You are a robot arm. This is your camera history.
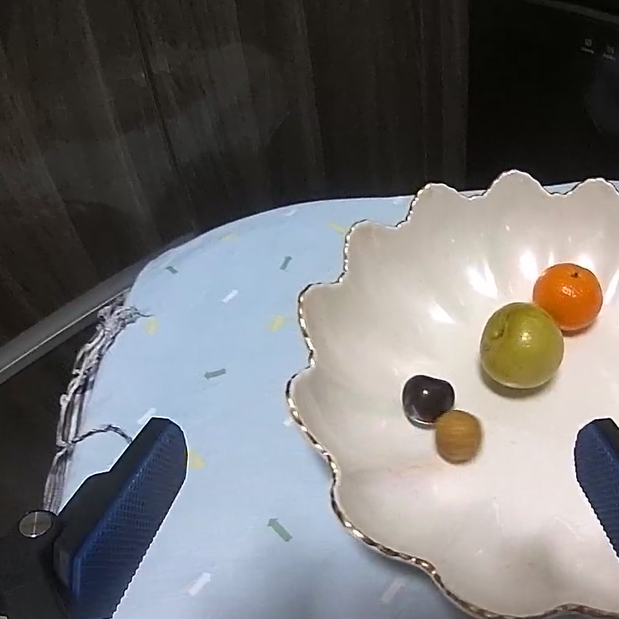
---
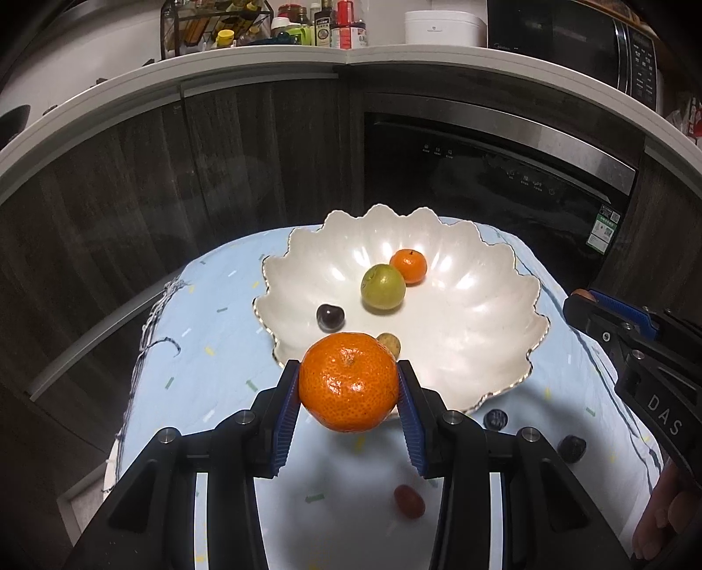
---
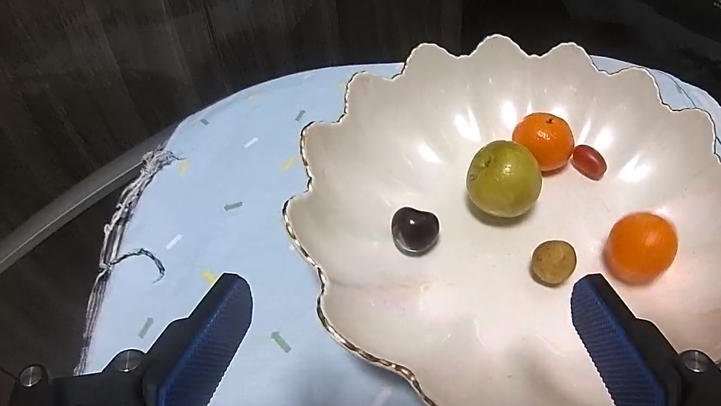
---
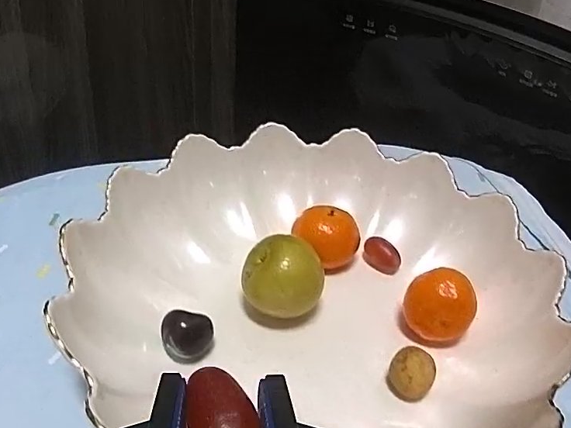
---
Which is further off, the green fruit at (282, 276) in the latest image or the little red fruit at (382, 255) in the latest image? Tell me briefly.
The little red fruit lies farther out.
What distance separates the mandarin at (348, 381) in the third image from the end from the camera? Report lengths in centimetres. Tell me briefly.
Looks like 9.6 cm.
